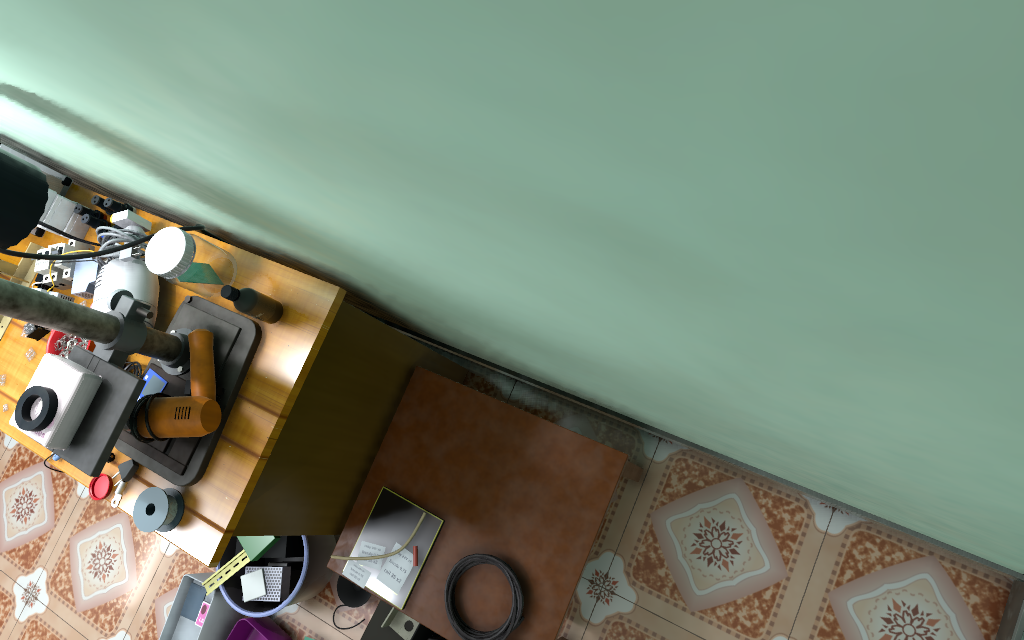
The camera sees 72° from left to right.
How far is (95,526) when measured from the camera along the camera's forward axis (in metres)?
2.151

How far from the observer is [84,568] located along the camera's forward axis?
83.52 inches

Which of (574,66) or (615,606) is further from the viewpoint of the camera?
(615,606)

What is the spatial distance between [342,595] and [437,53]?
176.6cm

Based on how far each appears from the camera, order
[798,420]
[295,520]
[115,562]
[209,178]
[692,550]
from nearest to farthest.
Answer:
[798,420] < [209,178] < [295,520] < [692,550] < [115,562]

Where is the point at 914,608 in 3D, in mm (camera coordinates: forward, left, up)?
(1429, -822, -589)

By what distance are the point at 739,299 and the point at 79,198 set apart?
1.492 m

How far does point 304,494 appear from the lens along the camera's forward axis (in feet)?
4.630

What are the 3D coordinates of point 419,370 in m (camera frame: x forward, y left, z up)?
(1.603, 0.212, -0.116)

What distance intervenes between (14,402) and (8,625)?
125.9 centimetres

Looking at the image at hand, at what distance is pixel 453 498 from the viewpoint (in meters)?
1.493

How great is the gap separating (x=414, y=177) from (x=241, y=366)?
0.851 metres

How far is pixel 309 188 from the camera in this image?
2.048ft

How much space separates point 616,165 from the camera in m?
0.302

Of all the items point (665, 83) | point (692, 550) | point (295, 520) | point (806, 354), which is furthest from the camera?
point (692, 550)

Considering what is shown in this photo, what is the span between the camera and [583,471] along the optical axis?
55.92 inches

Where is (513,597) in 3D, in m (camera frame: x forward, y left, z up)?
(1.367, -0.003, -0.542)

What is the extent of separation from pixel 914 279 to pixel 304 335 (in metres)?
1.034

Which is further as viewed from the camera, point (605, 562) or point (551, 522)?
point (605, 562)

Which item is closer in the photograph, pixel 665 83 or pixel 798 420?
pixel 665 83

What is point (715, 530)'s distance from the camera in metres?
1.588

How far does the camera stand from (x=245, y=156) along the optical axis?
60.7cm

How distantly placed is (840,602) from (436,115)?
151.9 centimetres
